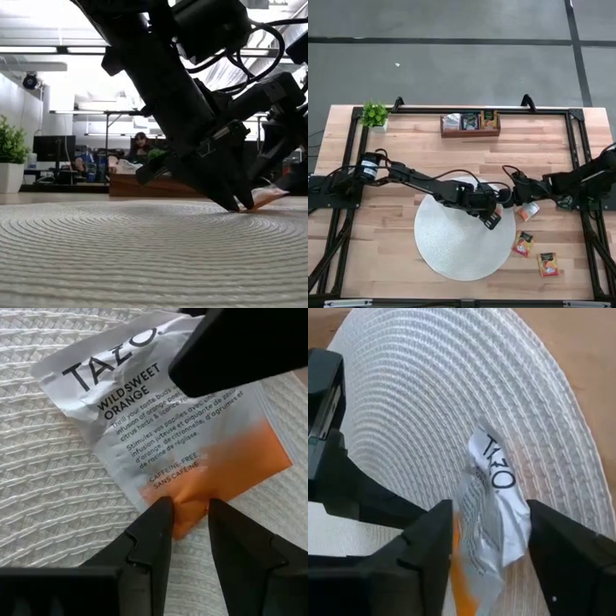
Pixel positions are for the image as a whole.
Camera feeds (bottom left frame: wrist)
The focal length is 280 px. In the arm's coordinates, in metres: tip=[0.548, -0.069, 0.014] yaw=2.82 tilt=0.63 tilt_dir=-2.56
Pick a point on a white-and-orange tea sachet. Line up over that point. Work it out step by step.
White-and-orange tea sachet: pixel (167, 419)
Spot straight below the gripper: (194, 512)
Gap right in the picture ≈ -0.019 m
Gap up in the picture ≈ 0.032 m
Picture right, in the arm's axes = (cos(yaw), sin(yaw)) = (cos(2.82), sin(2.82)) = (-0.949, 0.316)
Picture up, in the arm's axes = (-sin(yaw), cos(yaw)) = (-0.316, -0.949)
Move = gap right × picture right + gap up × picture up = -0.019 × (-0.949, 0.316) + 0.032 × (-0.316, -0.949) = (0.008, -0.036) m
Goal = tip + move = (0.548, -0.069) + (0.008, -0.036) = (0.556, -0.105) m
Distance to move = √(0.008² + (-0.036)²) = 0.037 m
Lined up already (within 0.02 m)? 0.037 ≥ 0.02, so no
